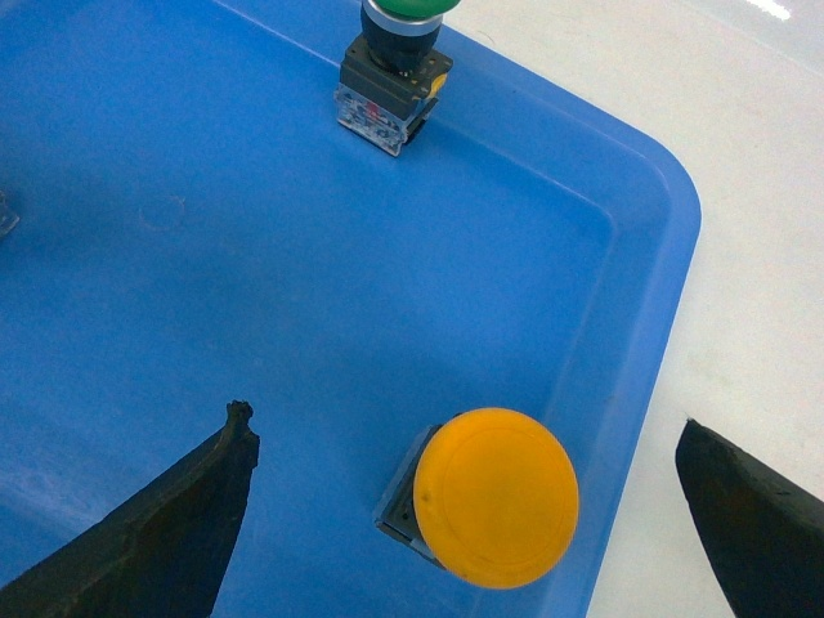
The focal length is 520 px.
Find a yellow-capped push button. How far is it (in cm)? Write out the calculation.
Position in the image: (496, 497)
Opposite edges: (495, 408), (495, 589)
Size in pixels = 589 - 408 = 181 px
Real size ≈ 3.7 cm
Distance from the camera = focal length · real size / size in pixels = 520 · 3.7 / 181 = 10.6 cm
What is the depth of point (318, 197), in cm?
21.4
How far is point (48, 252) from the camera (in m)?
0.186
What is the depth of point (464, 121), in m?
0.236
